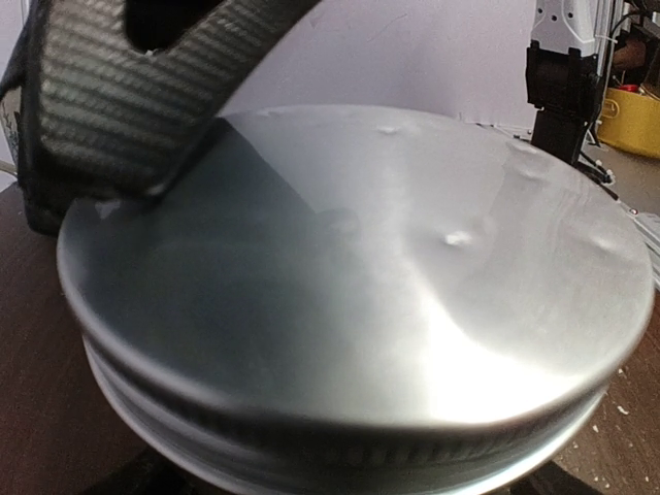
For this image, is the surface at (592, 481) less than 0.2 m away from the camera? yes
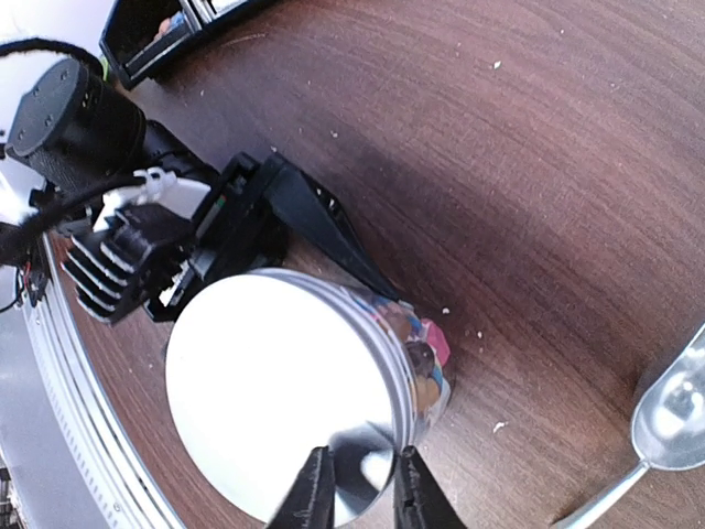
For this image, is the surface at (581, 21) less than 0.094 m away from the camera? no
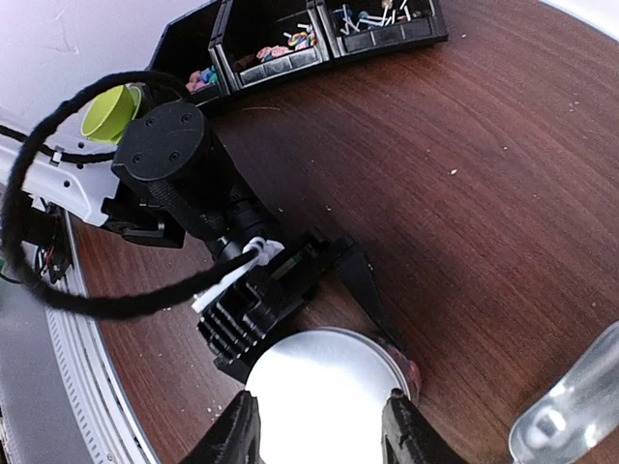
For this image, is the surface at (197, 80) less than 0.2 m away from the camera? no
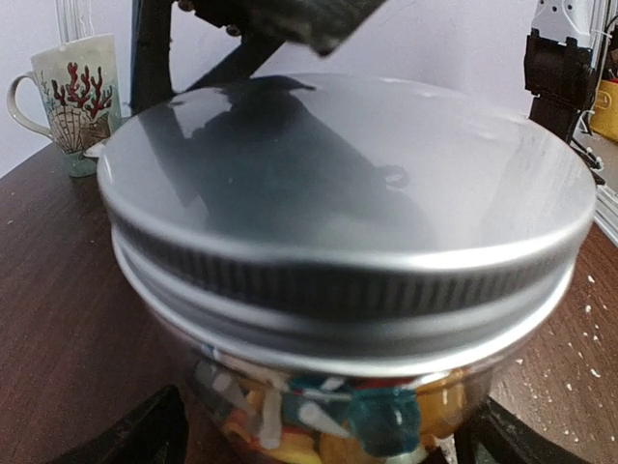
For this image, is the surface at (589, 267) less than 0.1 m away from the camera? no
